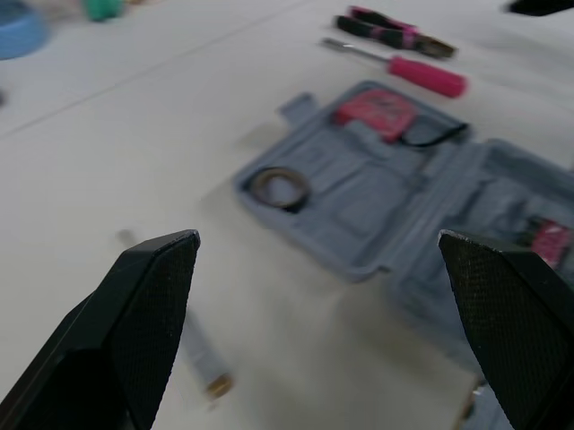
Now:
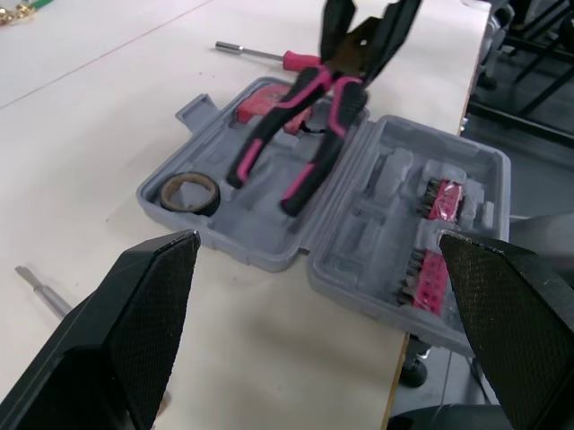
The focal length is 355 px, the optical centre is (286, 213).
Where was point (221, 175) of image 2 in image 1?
[312, 175]
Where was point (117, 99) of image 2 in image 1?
[224, 85]
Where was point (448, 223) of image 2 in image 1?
hidden
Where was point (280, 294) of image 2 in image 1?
[352, 306]
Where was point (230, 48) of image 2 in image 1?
[338, 45]
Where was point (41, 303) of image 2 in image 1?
hidden
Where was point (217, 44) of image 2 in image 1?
[327, 40]
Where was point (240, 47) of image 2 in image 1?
[348, 46]
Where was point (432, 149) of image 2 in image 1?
[540, 183]
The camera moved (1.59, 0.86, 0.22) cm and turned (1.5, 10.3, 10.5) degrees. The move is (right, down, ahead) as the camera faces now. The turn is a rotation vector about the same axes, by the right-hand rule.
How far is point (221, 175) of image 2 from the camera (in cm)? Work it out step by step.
Same point in image 1: (312, 175)
Lens distortion: small
Corrected for the turn = (312, 175) rotated by (-1.5, -10.3, -10.5) degrees = (242, 186)
Shift in x = 242 - 221 = 21 px
Pixels from centre = 242 - 286 = -44 px
Depth = (focal length × move right - pixels from centre × move ahead) / shift = (355 × 1.59 - (-44) × 0.22) / 21 = (564.45 - (-9.68)) / 21 = 574.13 / 21 = 27.3 cm
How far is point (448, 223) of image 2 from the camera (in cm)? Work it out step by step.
Same point in image 1: hidden, so can't triangulate
Depth ≈ 25.7 cm
